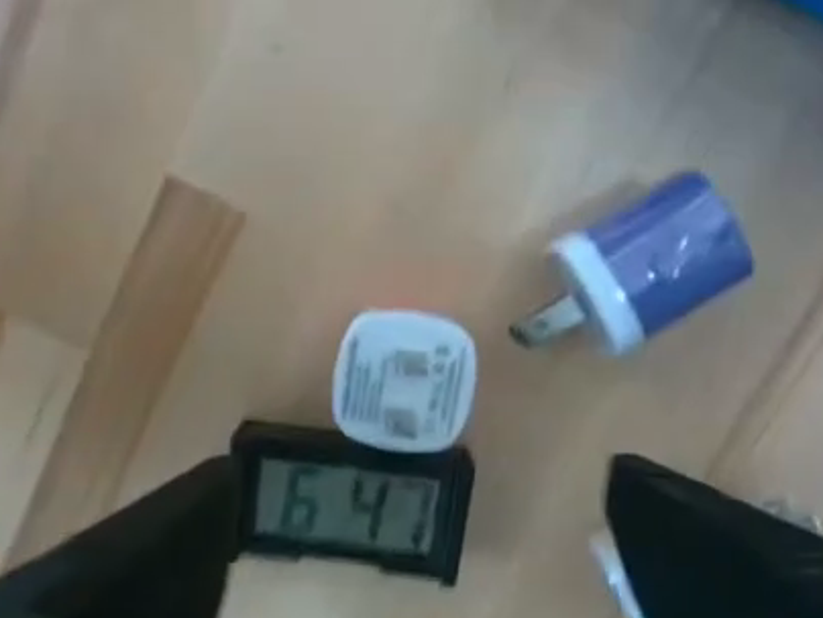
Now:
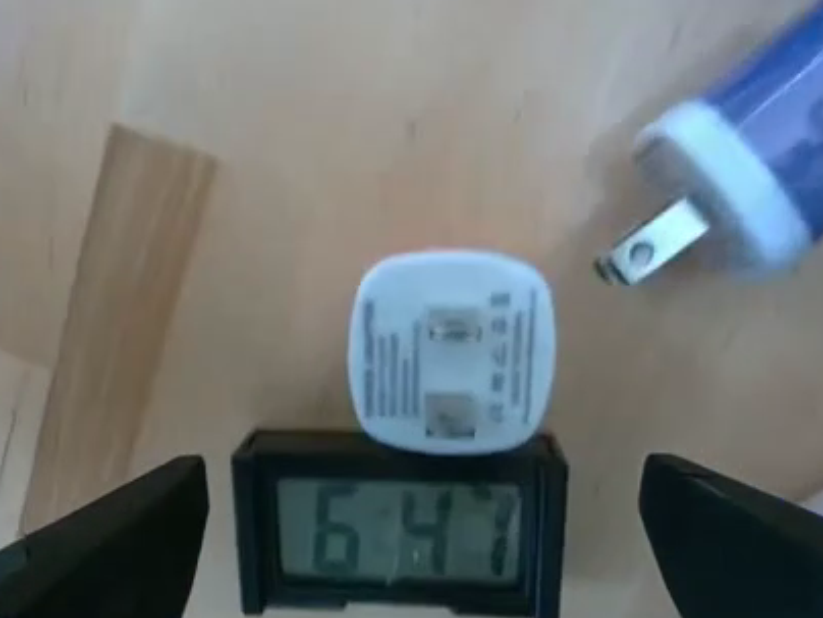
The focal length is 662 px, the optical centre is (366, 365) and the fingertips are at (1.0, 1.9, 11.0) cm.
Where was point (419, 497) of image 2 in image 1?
[365, 482]
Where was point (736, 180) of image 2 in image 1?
[601, 293]
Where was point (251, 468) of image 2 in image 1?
[244, 448]
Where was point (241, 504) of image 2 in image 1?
[233, 474]
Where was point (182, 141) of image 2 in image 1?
[220, 195]
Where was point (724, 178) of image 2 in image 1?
[594, 290]
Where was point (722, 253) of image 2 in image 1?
[592, 336]
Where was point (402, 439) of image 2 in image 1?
[364, 437]
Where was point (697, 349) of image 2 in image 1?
[573, 397]
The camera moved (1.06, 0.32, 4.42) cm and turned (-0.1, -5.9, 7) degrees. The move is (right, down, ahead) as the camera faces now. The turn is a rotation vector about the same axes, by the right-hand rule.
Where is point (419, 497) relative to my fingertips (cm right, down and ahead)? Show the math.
Same point in image 1: (365, 482)
Lens distortion: small
Without the rotation = (365, 482) rotated by (0.1, 5.9, -7) degrees = (448, 477)
Parallax in x = 448 − 419 = 29 px
Pixels from centre = 448 − 366 = 82 px
Depth = (focal length × move right − pixels from centre × move ahead) ÷ parallax = (662 × 1.06 − 82 × 4.42) ÷ 29 = (701.72 − 362.44) ÷ 29 = 339.28 ÷ 29 = 11.7 cm
Right of the camera = (x − centre x) × depth ÷ focal length = (419 − 366) × 11.7 ÷ 662 = 0.9 cm
Down from the camera = (y − centre y) × depth ÷ focal length = (497 − 365) × 11.7 ÷ 662 = 2.3 cm
Offset = (right, down, depth) − fingertips = (0.9, 2.3, 11.7) − (1.0, 1.9, 11.0) = (-0.1, 0.4, 0.7) cm
Would the fingertips close on that exact spot? maybe
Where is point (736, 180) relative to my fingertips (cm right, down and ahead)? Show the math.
Same point in image 1: (601, 293)
Lens distortion: small
Without the rotation = (601, 293) rotated by (0.1, 5.9, -7) degrees = (670, 255)
Parallax in y = 255 − 180 = 75 px
Pixels from centre = 255 − 365 = -110 px
Depth = (focal length × move down − pixels from centre × move ahead) ÷ parallax = (662 × 0.32 − (-110) × 4.42) ÷ 75 = (211.84 − (-486.2)) ÷ 75 = 698.04 ÷ 75 = 9.3 cm
Right of the camera = (x − centre x) × depth ÷ focal length = (736 − 366) × 9.3 ÷ 662 = 5.2 cm
Down from the camera = (y − centre y) × depth ÷ focal length = (180 − 365) × 9.3 ÷ 662 = -2.6 cm
Offset = (right, down, depth) − fingertips = (5.2, -2.6, 9.3) − (1.0, 1.9, 11.0) = (4.2, -4.5, -1.7) cm
Would the fingertips close on that exact spot? no
